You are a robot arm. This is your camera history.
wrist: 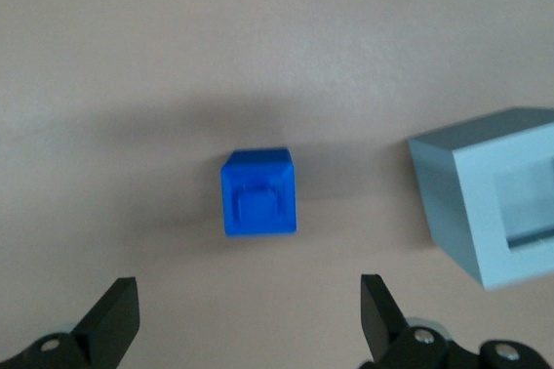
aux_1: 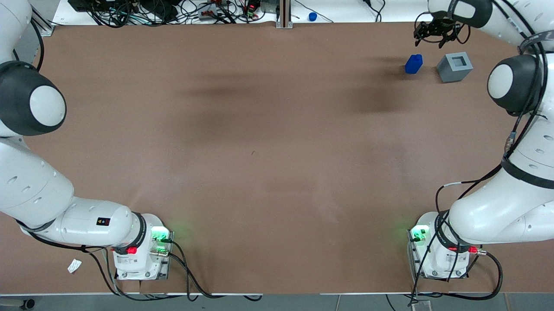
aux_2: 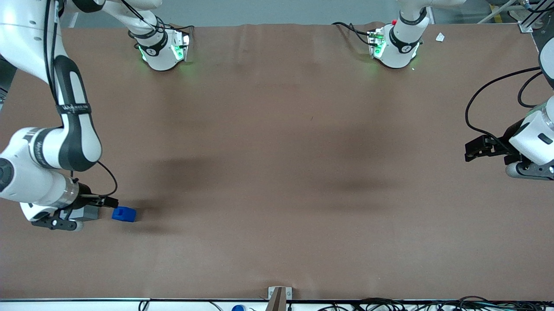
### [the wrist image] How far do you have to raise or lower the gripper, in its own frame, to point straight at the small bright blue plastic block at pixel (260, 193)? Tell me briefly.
1.8 cm up in the tool frame.

